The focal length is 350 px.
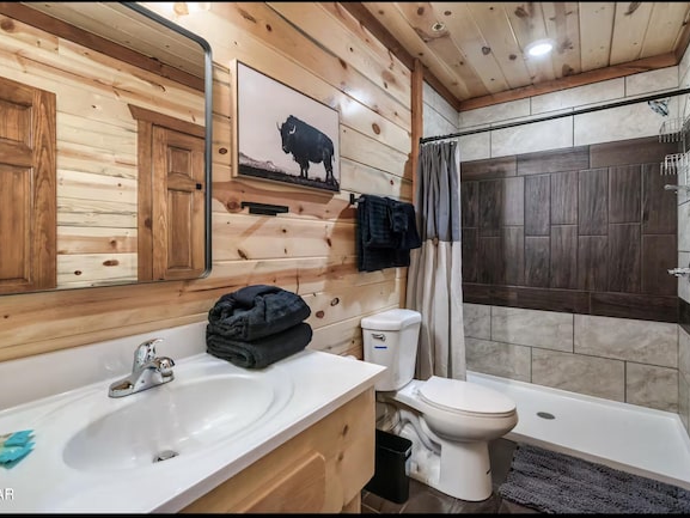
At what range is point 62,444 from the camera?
0.66 m

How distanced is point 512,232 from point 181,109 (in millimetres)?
2456

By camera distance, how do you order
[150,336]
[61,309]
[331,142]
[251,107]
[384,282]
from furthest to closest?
[384,282]
[331,142]
[251,107]
[150,336]
[61,309]

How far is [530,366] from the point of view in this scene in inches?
106

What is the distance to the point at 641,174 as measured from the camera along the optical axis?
90.5 inches

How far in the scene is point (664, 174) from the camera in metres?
2.23

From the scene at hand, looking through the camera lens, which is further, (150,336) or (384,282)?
(384,282)

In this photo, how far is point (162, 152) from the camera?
103 centimetres

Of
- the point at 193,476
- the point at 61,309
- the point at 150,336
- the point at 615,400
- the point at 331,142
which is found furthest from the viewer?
the point at 615,400

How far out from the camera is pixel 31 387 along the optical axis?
79 centimetres

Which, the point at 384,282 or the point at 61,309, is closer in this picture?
the point at 61,309

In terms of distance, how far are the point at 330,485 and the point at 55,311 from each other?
0.76m

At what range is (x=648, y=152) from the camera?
2.28 metres

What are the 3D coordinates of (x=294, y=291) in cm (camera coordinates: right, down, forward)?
(-20, 13, 143)

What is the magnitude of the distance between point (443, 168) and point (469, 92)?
646 mm

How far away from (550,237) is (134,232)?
2.65 metres

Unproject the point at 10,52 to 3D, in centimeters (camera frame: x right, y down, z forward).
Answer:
(-72, -44, 75)

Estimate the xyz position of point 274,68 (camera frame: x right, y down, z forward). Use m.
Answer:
(-0.26, -0.71, 1.32)

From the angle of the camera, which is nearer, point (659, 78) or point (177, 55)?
point (177, 55)

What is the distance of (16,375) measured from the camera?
77cm

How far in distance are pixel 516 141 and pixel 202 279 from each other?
2558 millimetres

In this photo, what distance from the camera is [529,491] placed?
51.6 inches

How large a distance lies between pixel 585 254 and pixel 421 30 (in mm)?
2509
